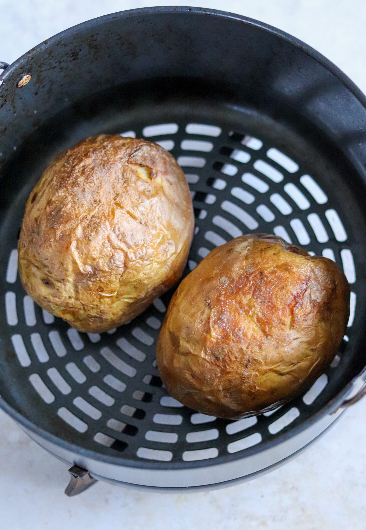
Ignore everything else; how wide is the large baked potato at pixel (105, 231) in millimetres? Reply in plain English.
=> The span of the large baked potato at pixel (105, 231) from edge to edge is 93 mm.
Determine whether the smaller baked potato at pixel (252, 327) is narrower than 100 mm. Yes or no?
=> yes
